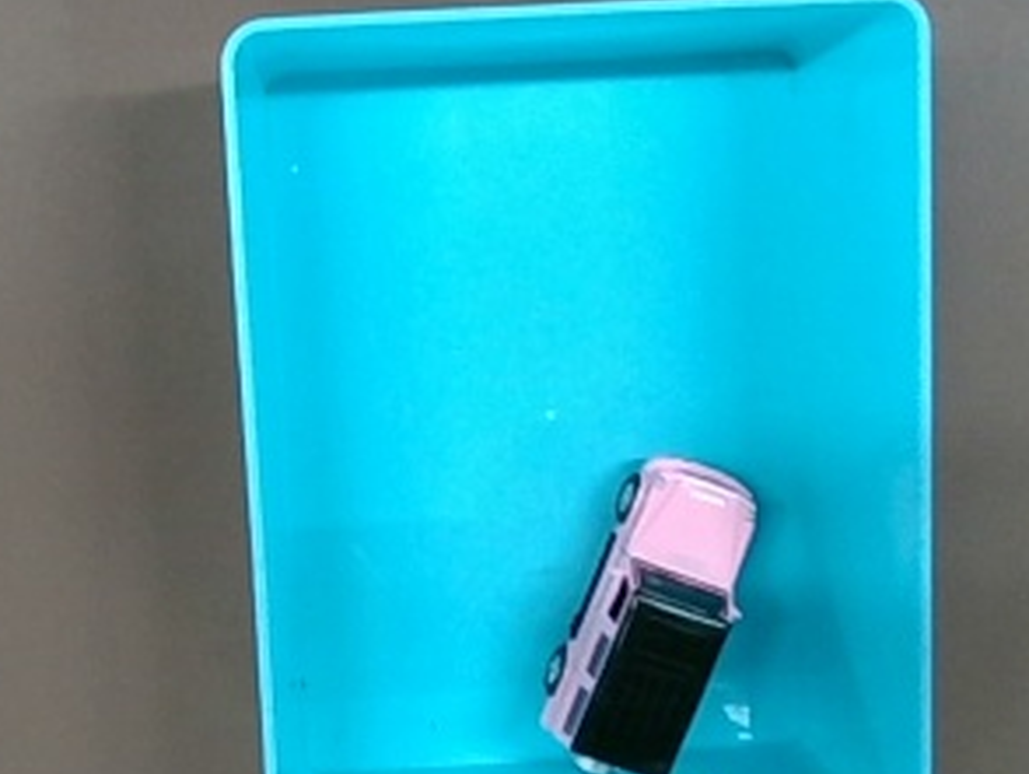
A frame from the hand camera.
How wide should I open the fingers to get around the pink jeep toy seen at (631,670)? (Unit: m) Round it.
~0.06 m.
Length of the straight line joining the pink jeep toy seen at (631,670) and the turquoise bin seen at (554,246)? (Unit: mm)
~169 mm.
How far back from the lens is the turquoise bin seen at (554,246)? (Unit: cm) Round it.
~55 cm.
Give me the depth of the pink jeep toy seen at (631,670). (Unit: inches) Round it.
~20 in.
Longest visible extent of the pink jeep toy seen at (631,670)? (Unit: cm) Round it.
~13 cm.
